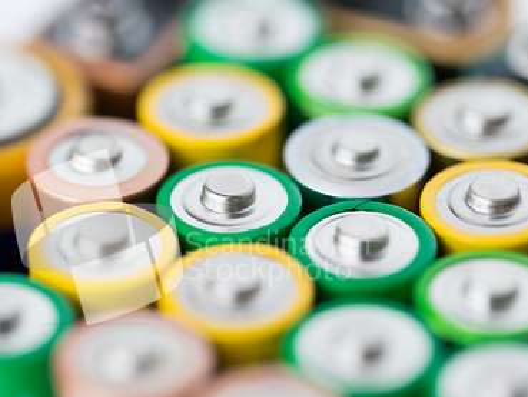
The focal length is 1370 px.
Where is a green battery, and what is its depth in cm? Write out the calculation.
Location: (367, 356)
Edges: (296, 327), (429, 381)
Size in the image = sqrt((429 - 296)^2 + (381 - 327)^2) = 144 px
Real size: about 1.3 cm
Depth = focal length * real size / size in the image = 1370 * 1.3 / 144 = 12.4 cm
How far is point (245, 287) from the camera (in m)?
0.13
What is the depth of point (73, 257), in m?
0.13
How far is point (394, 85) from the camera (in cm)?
16.1
